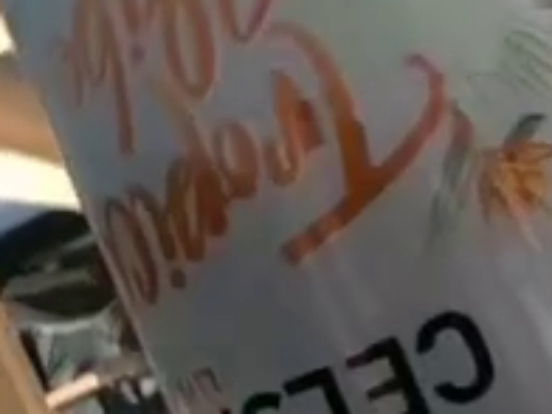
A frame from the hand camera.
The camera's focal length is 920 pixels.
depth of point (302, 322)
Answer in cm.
8.9
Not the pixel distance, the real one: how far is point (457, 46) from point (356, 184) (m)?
0.017
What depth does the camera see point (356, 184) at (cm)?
8.7
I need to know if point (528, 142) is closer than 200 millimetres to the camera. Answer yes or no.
yes
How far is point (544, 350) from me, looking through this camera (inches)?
3.3
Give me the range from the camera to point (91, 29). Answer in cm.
9.7
